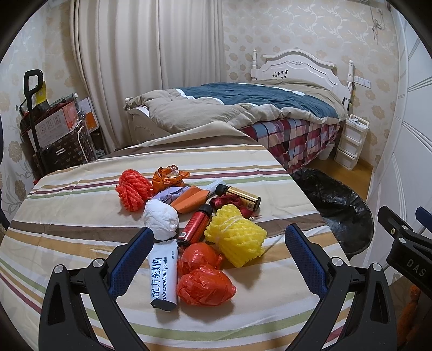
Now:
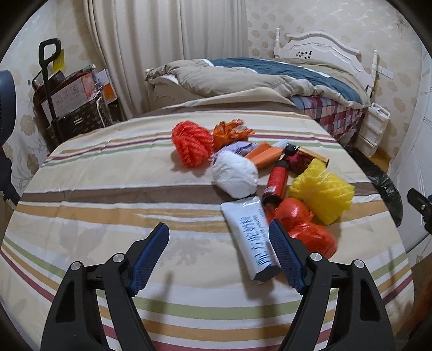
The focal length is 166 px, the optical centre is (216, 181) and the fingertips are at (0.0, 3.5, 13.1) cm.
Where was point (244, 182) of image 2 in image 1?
[162, 228]
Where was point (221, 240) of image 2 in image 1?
[144, 274]
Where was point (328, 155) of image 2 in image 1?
[268, 189]
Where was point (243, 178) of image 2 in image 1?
[161, 224]
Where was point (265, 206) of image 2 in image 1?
[178, 249]
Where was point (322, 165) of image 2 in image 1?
[230, 212]
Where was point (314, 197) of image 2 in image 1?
[221, 243]
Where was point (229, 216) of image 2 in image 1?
[149, 256]
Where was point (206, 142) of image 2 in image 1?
[141, 190]
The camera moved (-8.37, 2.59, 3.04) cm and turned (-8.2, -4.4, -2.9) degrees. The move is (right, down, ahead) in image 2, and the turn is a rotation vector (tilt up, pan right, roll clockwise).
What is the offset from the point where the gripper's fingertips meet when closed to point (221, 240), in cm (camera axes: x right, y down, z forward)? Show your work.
In image 1: (144, 274)
Lens distortion: too large to triangulate
Depth ≈ 15.1 cm
Right of the camera ≈ 0.4 cm
Down from the camera ≈ 5.6 cm
From the fingertips = (right, down, depth) - fingertips = (0.4, 5.6, 15.1) - (0.0, 3.5, 13.1) = (0.4, 2.1, 2.0) cm
Between the fingers? no
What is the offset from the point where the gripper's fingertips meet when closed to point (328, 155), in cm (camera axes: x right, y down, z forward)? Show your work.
In image 1: (268, 189)
Lens distortion: too large to triangulate
Depth ≈ 24.0 cm
Right of the camera ≈ 19.7 cm
Down from the camera ≈ -4.6 cm
From the fingertips = (right, down, depth) - fingertips = (19.7, -4.6, 24.0) - (0.0, 3.5, 13.1) = (19.7, -8.1, 10.9) cm
Between the fingers? no
